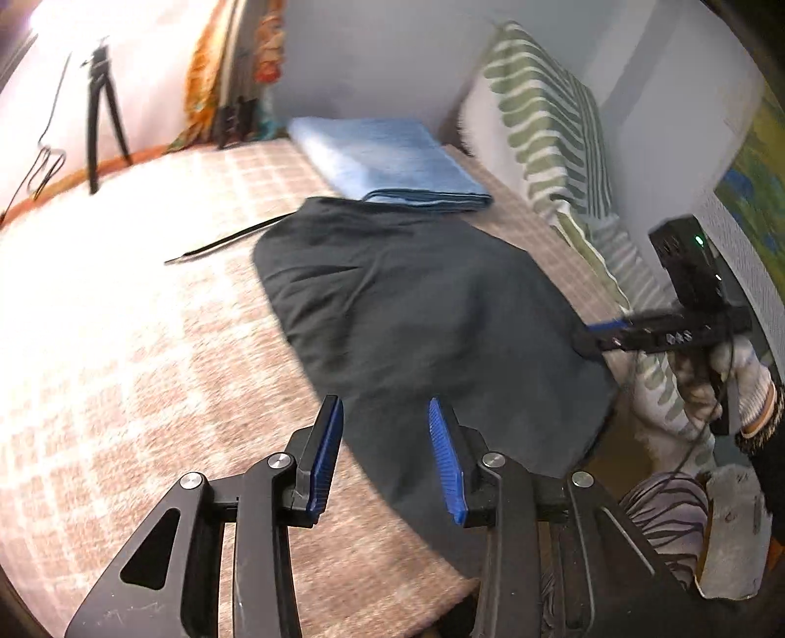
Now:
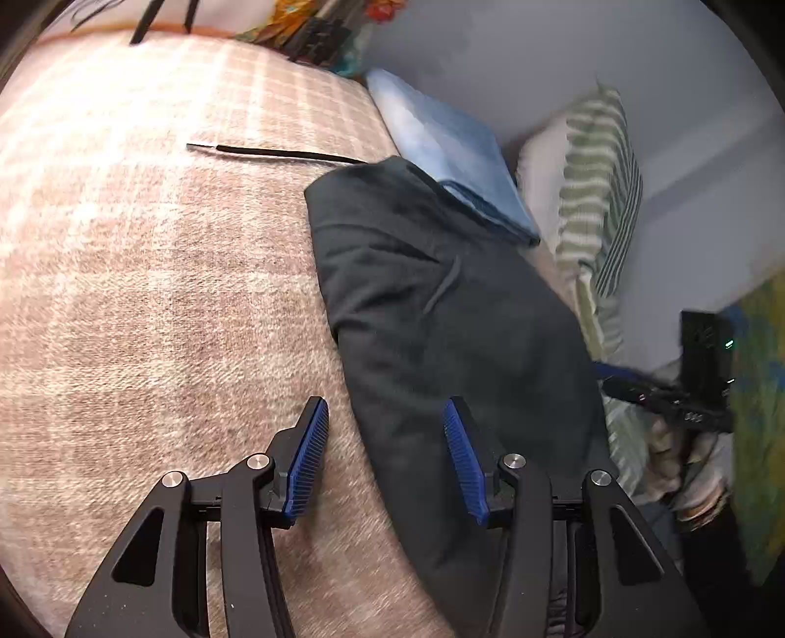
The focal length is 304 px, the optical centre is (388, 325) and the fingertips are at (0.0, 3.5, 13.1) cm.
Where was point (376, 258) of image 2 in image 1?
[298, 287]
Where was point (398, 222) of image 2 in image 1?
[315, 252]
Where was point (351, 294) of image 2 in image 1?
[287, 318]
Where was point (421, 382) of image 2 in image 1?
[350, 360]
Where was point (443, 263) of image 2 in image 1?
[362, 266]
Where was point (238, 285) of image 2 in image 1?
[230, 337]
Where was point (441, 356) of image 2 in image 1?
[366, 338]
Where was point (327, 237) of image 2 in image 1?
[268, 287]
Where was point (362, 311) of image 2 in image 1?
[294, 327]
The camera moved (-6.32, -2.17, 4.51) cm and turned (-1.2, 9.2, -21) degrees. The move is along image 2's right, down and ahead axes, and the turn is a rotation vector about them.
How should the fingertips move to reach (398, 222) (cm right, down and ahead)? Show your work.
Same point in image 1: (315, 252)
Lens distortion: small
Corrected for the turn = (315, 252) rotated by (1.2, -9.2, 21) degrees = (296, 210)
Parallax in x = 296 − 398 = -102 px
Pixels from centre = 296 − 388 = -92 px
Depth = (focal length × move right − pixels from centre × move ahead) ÷ parallax = (304 × (-6.32) − (-92) × 4.51) ÷ (-102) = (-1921.28 − (-414.92)) ÷ (-102) = -1506.36 ÷ (-102) = 14.8 cm
Right of the camera ≈ 0.5 cm
Down from the camera ≈ -5.2 cm
From the fingertips = (right, down, depth) − fingertips = (0.5, -5.2, 14.8) − (0.0, 3.5, 13.1) = (0.5, -8.7, 1.7) cm
Between the fingers? no
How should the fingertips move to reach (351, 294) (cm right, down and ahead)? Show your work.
Same point in image 1: (287, 318)
Lens distortion: small
Corrected for the turn = (287, 318) rotated by (1.2, -9.2, 21) degrees = (241, 264)
Parallax in x = 241 − 351 = -110 px
Pixels from centre = 241 − 388 = -147 px
Depth = (focal length × move right − pixels from centre × move ahead) ÷ parallax = (304 × (-6.32) − (-147) × 4.51) ÷ (-110) = (-1921.28 − (-662.97)) ÷ (-110) = -1258.31 ÷ (-110) = 11.4 cm
Right of the camera = (x − centre x) × depth ÷ focal length = (351 − 388) × 11.4 ÷ 304 = -1.4 cm
Down from the camera = (y − centre y) × depth ÷ focal length = (294 − 325) × 11.4 ÷ 304 = -1.2 cm
From the fingertips = (right, down, depth) − fingertips = (-1.4, -1.2, 11.4) − (0.0, 3.5, 13.1) = (-1.4, -4.7, -1.7) cm
Between the fingers? no
